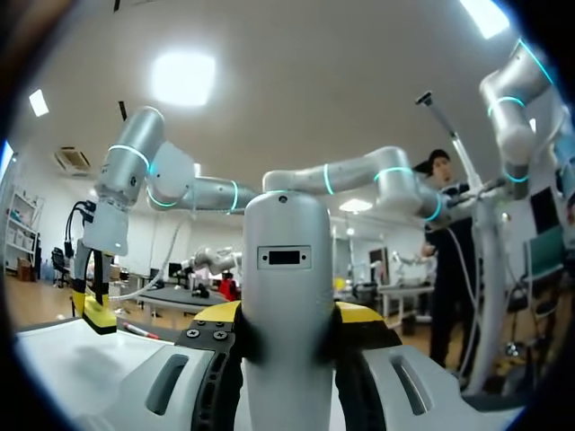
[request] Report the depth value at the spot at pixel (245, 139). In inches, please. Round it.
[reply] Approx. 91 in.
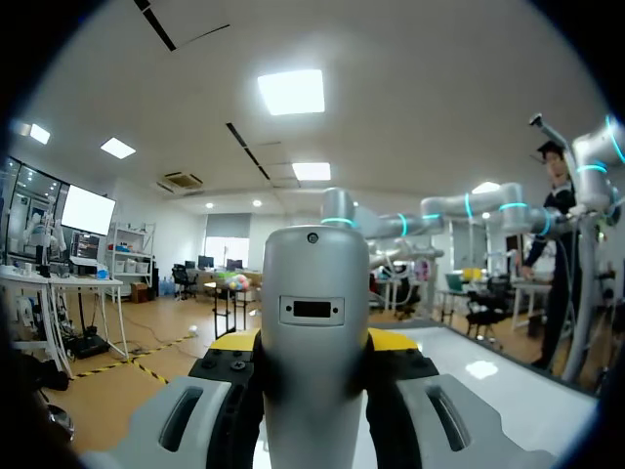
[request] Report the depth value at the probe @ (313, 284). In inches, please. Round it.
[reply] Approx. 3 in.
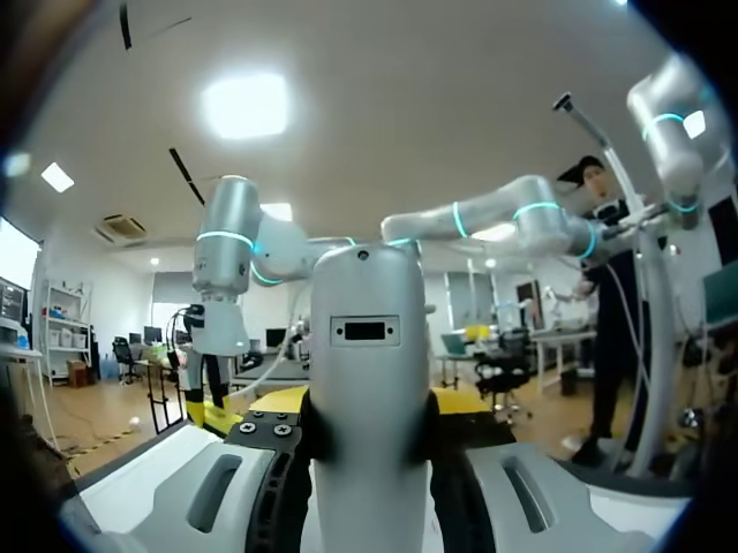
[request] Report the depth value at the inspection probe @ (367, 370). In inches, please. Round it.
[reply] Approx. 3 in.
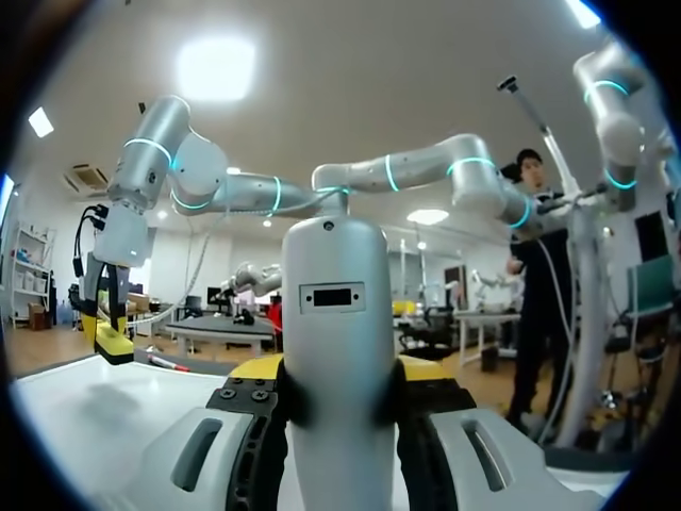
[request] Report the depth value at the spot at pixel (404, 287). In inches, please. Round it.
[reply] Approx. 189 in.
